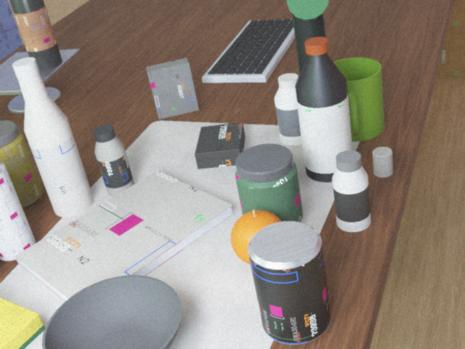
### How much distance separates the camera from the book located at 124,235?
The camera is 88.0cm from the book located at 124,235.

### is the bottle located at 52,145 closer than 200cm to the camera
yep

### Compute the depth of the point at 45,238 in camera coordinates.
Maybe 90.4cm.

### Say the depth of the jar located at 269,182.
80.5cm from the camera.

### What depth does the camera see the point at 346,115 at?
About 89.3cm from the camera.

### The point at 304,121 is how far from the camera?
Roughly 89.9cm.

